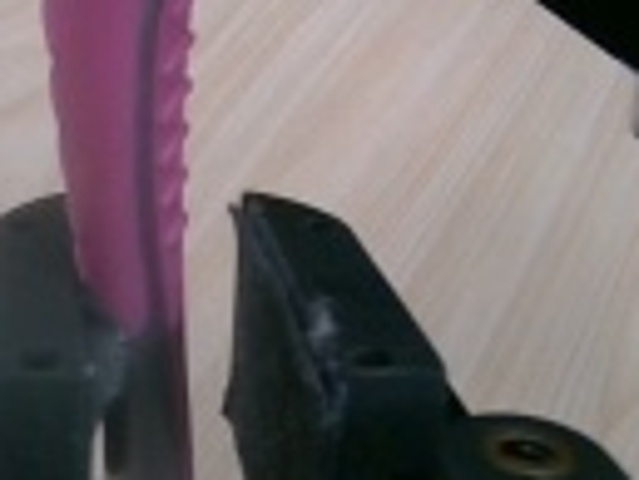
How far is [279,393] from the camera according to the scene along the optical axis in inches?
3.39

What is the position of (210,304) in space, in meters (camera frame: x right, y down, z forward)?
(-0.028, 0.016, 0.276)

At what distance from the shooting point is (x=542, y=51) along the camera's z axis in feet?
1.435

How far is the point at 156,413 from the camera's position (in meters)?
0.086

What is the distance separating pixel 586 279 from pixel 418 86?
83mm

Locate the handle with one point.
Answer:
(126, 91)

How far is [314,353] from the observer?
0.080m

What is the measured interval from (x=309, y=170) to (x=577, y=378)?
9.6 centimetres

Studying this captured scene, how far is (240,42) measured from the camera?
0.346 meters

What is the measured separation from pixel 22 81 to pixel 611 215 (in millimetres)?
210

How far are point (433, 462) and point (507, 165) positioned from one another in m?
0.312

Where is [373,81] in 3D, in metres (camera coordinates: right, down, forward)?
(0.016, -0.053, 0.371)

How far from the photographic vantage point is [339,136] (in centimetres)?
34.5

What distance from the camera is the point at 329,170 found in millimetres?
332

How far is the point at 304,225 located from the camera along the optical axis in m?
0.098
